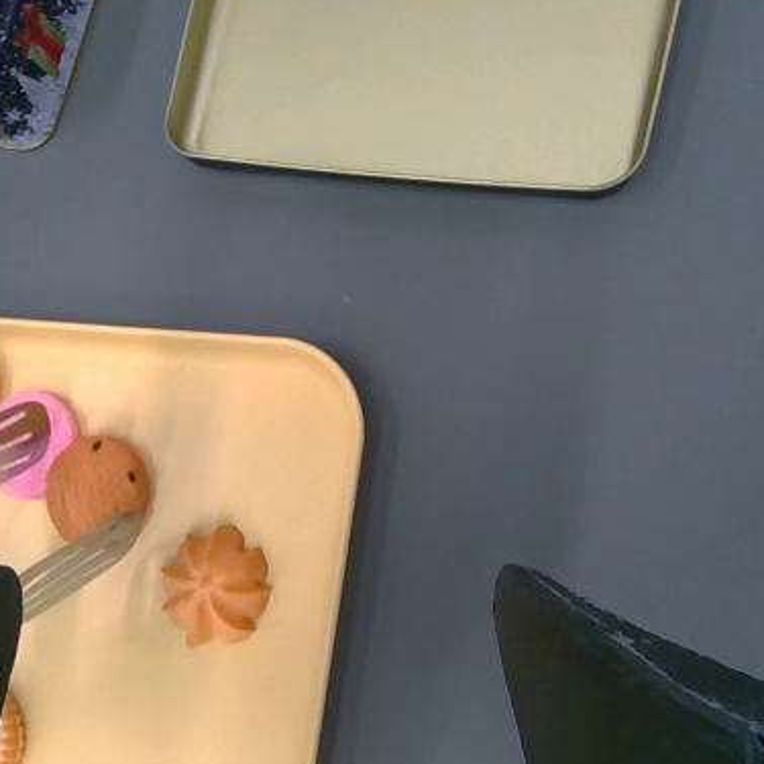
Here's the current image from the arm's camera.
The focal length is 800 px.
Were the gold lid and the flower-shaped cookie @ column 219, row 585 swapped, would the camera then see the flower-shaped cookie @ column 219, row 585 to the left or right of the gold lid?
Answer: Right
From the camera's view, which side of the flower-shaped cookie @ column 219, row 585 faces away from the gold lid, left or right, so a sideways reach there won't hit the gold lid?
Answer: Left
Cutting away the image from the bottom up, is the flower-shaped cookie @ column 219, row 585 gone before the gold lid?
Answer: Yes
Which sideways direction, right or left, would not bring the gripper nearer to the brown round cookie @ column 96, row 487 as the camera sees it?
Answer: Right
